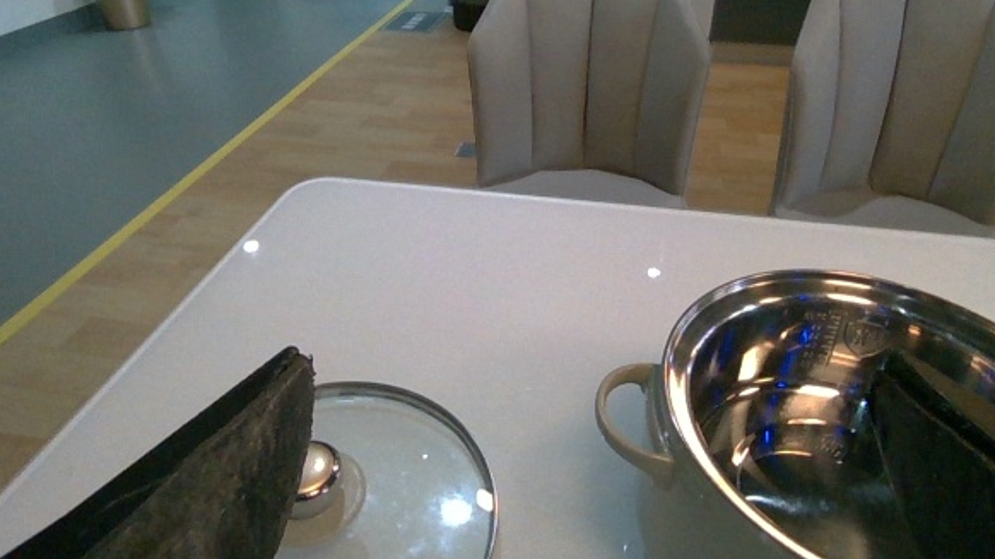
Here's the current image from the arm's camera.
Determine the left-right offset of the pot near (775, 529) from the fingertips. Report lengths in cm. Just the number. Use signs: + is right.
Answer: 10.3
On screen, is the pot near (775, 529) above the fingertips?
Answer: no
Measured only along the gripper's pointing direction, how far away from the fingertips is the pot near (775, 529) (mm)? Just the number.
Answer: 117
